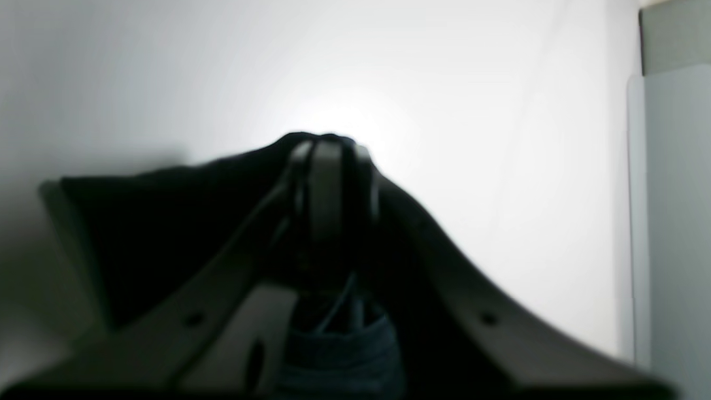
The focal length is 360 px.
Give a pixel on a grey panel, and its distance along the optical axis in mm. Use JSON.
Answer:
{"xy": [695, 193], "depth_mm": 511}

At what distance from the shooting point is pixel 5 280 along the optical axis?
0.495 feet

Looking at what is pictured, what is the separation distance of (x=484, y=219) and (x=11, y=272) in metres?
0.327

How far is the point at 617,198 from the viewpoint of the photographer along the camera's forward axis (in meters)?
0.488

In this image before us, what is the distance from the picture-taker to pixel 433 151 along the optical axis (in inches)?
11.56

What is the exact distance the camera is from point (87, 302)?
167 mm

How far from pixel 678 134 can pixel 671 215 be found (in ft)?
0.380

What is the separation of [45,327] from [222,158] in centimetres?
11.5

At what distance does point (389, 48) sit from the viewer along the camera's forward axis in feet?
0.867

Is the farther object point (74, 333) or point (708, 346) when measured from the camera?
point (708, 346)

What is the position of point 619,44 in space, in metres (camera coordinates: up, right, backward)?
(0.203, 0.343, -0.473)

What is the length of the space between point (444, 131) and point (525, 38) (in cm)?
15.0

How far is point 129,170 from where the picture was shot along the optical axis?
17.6 cm

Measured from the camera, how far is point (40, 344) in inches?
6.23

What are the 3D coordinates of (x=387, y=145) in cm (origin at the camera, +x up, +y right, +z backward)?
(4.1, 2.3, -26.7)

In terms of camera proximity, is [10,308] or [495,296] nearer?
[495,296]

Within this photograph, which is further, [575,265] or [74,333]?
[575,265]

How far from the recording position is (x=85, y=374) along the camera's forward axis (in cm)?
4.4
